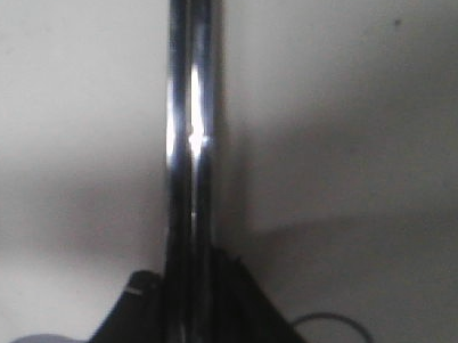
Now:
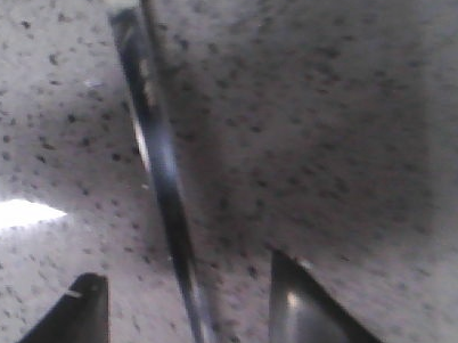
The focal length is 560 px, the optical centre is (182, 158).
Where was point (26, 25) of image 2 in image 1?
out of view
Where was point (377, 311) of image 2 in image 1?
out of view
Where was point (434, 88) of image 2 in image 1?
out of view
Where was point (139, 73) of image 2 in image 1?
out of view
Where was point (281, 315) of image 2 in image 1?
on the gripper
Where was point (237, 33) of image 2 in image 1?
out of view
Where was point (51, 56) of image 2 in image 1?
out of view
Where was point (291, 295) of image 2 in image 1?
on the gripper
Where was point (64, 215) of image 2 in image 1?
out of view
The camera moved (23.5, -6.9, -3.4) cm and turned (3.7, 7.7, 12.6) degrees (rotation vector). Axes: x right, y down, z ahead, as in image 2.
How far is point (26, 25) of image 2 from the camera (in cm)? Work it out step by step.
Same point in image 1: out of view, so can't triangulate
Depth by eye ≈ 13.6 cm
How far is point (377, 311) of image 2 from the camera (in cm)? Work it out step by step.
Same point in image 1: out of view, so can't triangulate
Depth by eye ≈ 15.7 cm
